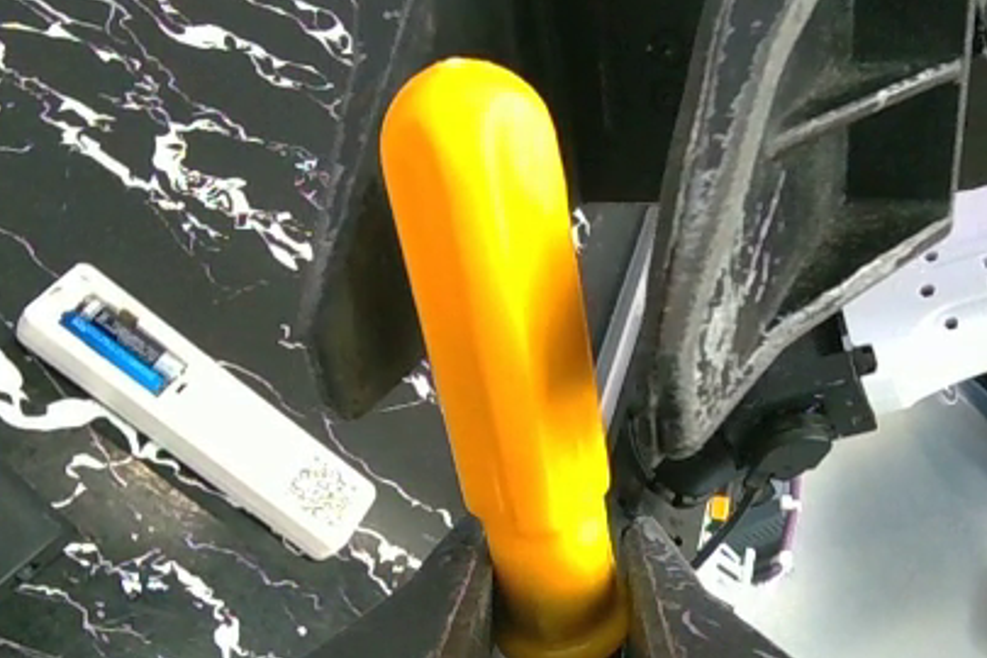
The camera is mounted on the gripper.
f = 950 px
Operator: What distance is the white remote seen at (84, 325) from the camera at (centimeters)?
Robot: Approximately 35.9 cm.
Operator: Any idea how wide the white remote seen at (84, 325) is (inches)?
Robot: Approximately 1.5 in.
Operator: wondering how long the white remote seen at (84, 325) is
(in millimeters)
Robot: Approximately 147 mm.
